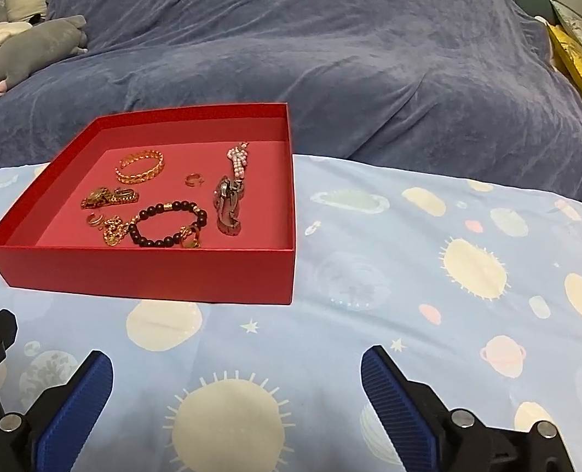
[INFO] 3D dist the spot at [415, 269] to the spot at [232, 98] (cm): 61.8
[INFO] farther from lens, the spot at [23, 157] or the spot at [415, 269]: spot at [23, 157]
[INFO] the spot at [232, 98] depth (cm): 71.5
